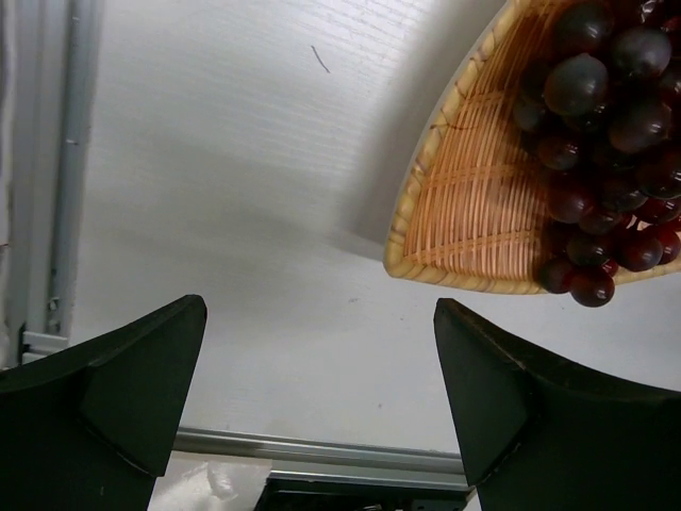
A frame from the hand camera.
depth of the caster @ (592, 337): Caster not visible
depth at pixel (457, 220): 21.5 cm
